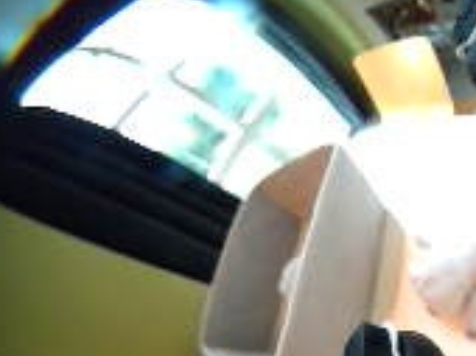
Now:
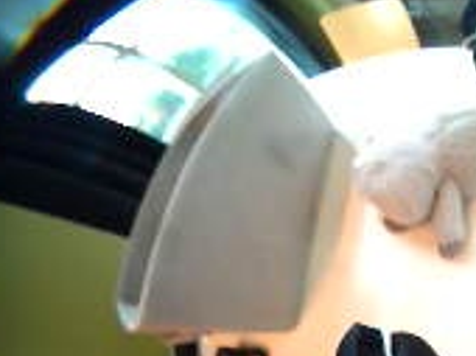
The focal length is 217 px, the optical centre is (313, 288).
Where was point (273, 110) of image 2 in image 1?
[345, 211]
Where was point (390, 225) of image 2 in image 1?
[430, 311]
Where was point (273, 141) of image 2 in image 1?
[346, 239]
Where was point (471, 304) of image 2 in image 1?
out of view
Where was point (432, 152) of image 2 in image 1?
[468, 272]
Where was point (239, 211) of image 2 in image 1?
[326, 303]
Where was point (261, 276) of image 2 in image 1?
[338, 346]
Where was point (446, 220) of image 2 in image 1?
[473, 316]
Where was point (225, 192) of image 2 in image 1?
[318, 291]
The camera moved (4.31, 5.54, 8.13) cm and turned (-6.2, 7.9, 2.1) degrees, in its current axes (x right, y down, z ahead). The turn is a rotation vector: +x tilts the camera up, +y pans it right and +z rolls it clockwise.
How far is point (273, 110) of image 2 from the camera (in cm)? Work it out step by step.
In image 1: (345, 211)
Lens distortion: too large to triangulate
Depth by eye ≈ 18.6 cm
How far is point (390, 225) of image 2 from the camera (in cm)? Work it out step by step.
In image 1: (430, 311)
Lens distortion: too large to triangulate
Depth by eye ≈ 20.4 cm
